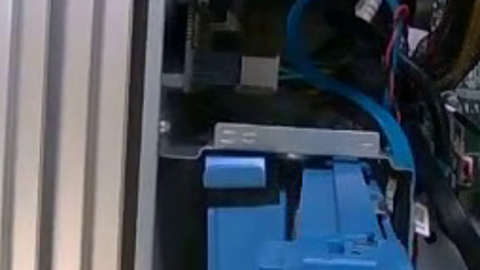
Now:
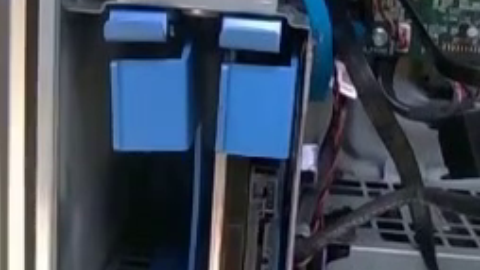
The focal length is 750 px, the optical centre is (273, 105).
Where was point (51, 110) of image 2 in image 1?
[149, 263]
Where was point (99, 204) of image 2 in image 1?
out of view
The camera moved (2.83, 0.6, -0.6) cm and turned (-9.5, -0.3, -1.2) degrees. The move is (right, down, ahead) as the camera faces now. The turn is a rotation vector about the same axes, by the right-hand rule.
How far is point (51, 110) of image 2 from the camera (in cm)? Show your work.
Same point in image 1: (149, 263)
Lens distortion: small
Corrected for the turn = (149, 263) rotated by (9.5, 0.3, 1.2) degrees = (154, 134)
Shift in x = 154 - 51 = 103 px
Pixels from centre = 154 - 273 = -119 px
Depth = (focal length * move right - pixels from centre * move ahead) / shift = (750 * 2.83 - (-119) * (-0.6)) / 103 = (2122.5 - 71.4) / 103 = 2051.1 / 103 = 19.9 cm
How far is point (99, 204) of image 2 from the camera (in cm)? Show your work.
Same point in image 1: out of view, so can't triangulate
Depth by eye ≈ 27.1 cm
